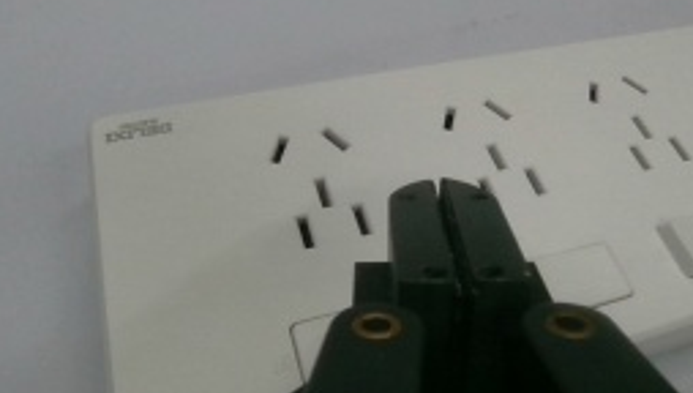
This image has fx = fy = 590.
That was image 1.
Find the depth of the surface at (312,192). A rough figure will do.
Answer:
134 millimeters.
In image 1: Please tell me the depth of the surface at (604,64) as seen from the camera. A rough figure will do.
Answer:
166 millimeters.
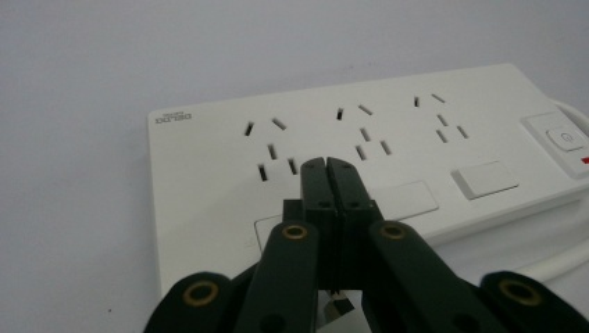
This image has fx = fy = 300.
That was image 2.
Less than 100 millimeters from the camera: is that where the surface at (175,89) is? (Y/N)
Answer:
N.
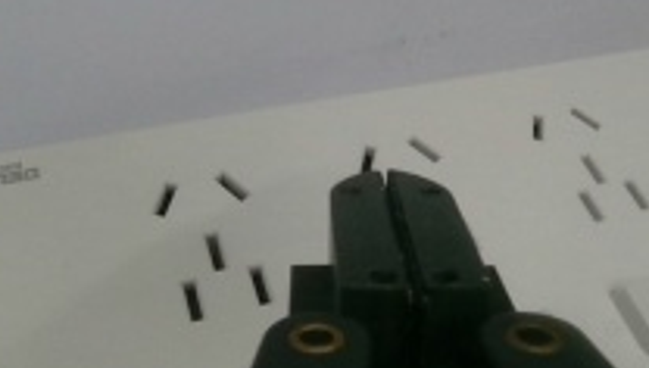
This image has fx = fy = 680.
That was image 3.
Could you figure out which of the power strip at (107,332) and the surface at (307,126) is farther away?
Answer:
The surface at (307,126).
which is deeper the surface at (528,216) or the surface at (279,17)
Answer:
The surface at (279,17).
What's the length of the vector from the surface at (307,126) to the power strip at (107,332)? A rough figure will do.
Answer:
62 millimeters.
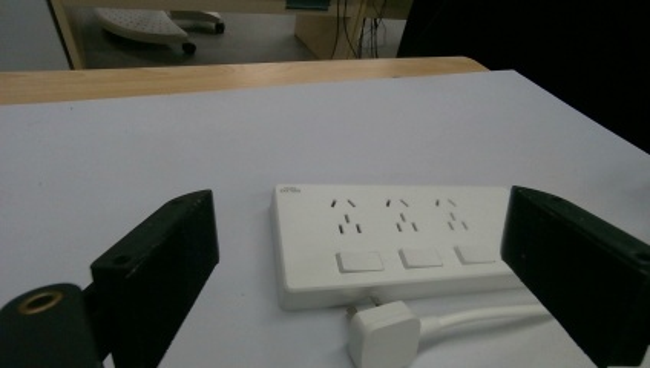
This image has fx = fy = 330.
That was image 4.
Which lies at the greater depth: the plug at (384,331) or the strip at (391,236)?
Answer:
The strip.
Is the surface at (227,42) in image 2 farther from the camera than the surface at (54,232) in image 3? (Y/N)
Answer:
Y.
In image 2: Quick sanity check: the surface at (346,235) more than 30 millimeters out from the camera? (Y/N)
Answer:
Y.
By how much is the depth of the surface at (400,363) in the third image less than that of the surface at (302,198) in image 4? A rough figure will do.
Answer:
158 millimeters.
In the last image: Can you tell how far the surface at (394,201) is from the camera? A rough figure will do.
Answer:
257 millimeters.
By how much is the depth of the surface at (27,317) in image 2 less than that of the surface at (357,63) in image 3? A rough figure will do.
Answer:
96 millimeters.
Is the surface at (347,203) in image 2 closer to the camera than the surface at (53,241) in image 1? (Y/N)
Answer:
Y.
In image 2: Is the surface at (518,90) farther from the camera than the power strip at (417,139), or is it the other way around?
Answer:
The surface at (518,90).
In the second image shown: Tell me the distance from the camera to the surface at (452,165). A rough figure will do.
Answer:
134 millimeters.
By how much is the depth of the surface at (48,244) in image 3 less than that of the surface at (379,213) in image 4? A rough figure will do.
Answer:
118 millimeters.
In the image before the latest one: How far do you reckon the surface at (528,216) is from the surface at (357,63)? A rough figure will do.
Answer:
79 millimeters.
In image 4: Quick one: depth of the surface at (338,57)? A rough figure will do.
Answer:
1753 millimeters.
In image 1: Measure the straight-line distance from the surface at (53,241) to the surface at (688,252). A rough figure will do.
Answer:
152 millimeters.
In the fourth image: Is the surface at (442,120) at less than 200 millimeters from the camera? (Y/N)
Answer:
N.
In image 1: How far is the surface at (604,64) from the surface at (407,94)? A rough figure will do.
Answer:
61 millimeters.
